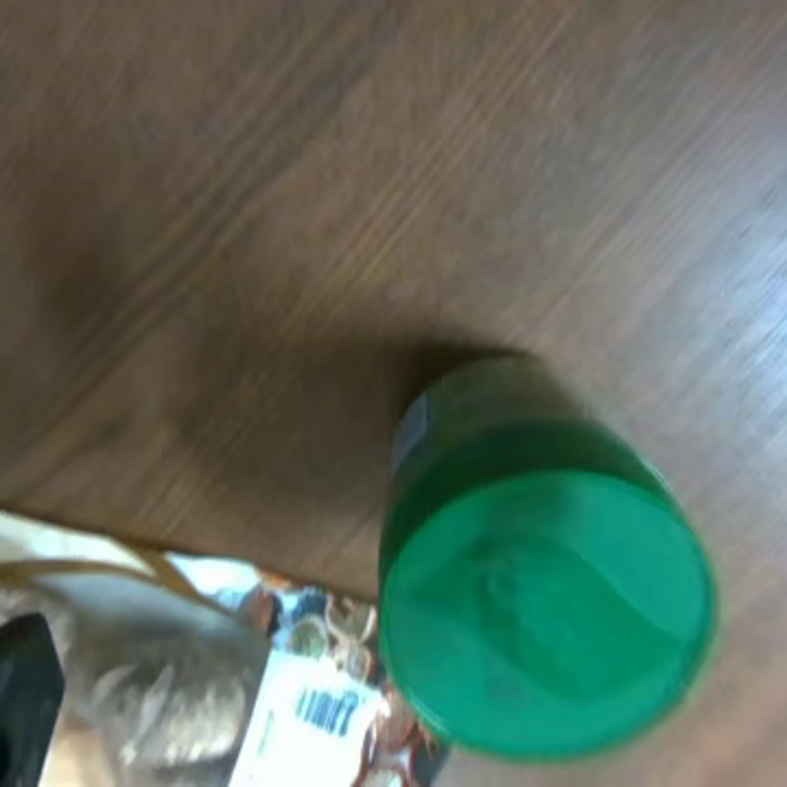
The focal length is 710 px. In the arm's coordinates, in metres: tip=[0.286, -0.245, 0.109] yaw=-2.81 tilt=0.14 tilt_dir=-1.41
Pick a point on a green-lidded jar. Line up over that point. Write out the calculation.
Green-lidded jar: pixel (549, 578)
Going straight down, the gripper lands at: (430, 529)
Offset right in the picture ~ 0.022 m
Offset up in the picture ~ -0.010 m
Picture right, in the arm's axes = (cos(yaw), sin(yaw)) = (cos(-2.81), sin(-2.81)) = (-0.946, -0.326)
Picture up, in the arm's axes = (-sin(yaw), cos(yaw)) = (0.326, -0.946)
Move = offset right * picture right + offset up * picture up = 0.022 * (-0.946, -0.326) + (-0.010) * (0.326, -0.946) = (-0.024, 0.002) m
New position = tip + move = (0.286, -0.245) + (-0.024, 0.002) = (0.262, -0.243) m
Distance to move = sqrt((-0.024)**2 + 0.002**2) = 0.024 m
Lined up before the move (within 0.02 m)? 0.024 >= 0.02, so no
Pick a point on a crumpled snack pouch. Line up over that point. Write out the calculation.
Crumpled snack pouch: pixel (73, 613)
Going straight down, the gripper lands at: (430, 529)
Offset right in the picture ~ -0.103 m
Offset up in the picture ~ -0.061 m
Picture right, in the arm's axes = (cos(yaw), sin(yaw)) = (cos(-2.81), sin(-2.81)) = (-0.946, -0.326)
Picture up, in the arm's axes = (-sin(yaw), cos(yaw)) = (0.326, -0.946)
Move = offset right * picture right + offset up * picture up = -0.103 * (-0.946, -0.326) + (-0.061) * (0.326, -0.946) = (0.078, 0.091) m
New position = tip + move = (0.286, -0.245) + (0.078, 0.091) = (0.364, -0.154) m
Distance to move = sqrt(0.078**2 + 0.091**2) = 0.120 m
Lined up before the move (within 0.02 m)? 0.120 >= 0.02, so no
